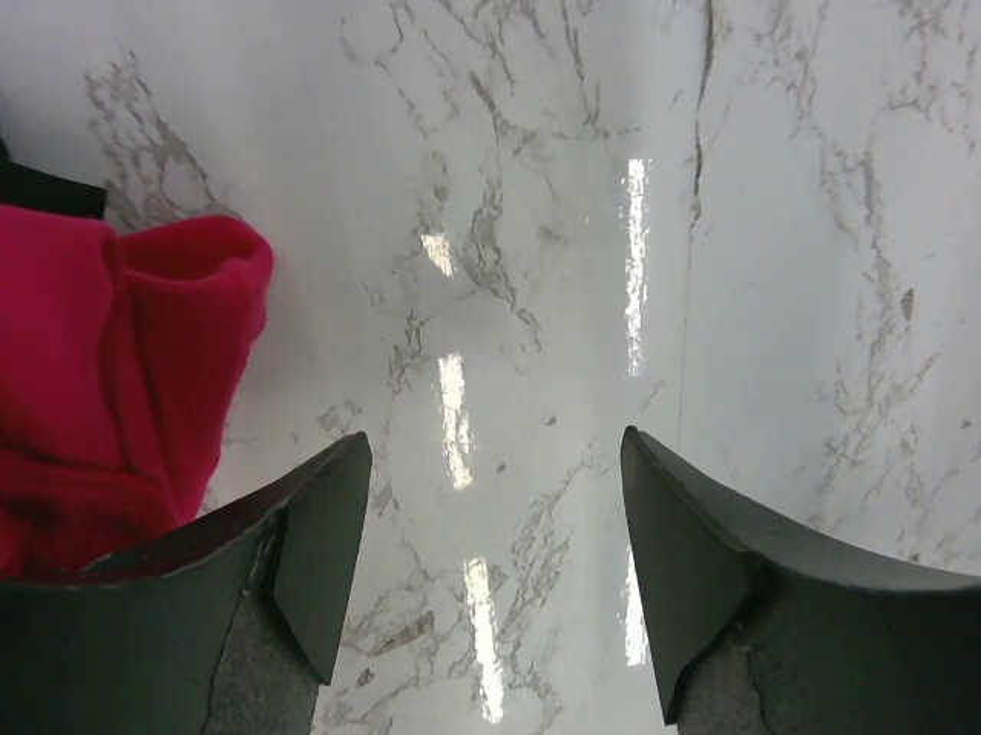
**Question:** How far do the arm's fingertips sit from the cloth located at x=127, y=333, in millimeters? Answer in a sentence.
**Answer:** The gap is 82 mm.

